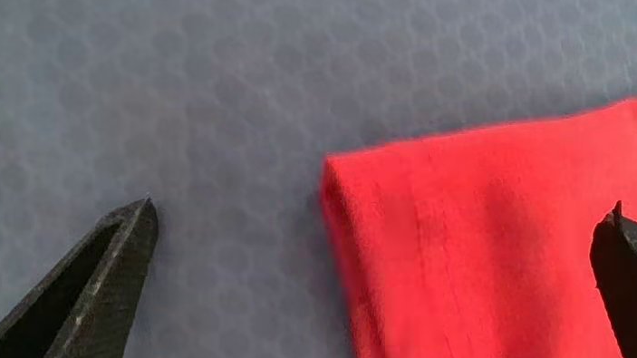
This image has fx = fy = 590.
the depth at pixel (226, 224) (inches)? Leave out the unit. 5.1
Tell me the distance between the camera and pixel (334, 214). (Unit: inches) Leave out the unit. 5.3
Are the camera and pixel (471, 233) more than 4.3 in apart? Write 1 for yes and 0 for no. 1
Now determine: pixel (218, 100) or pixel (506, 51), which is farther from the camera? pixel (506, 51)
Give me the range from the camera to pixel (392, 27). (Unit: inches) Leave out the unit. 5.7
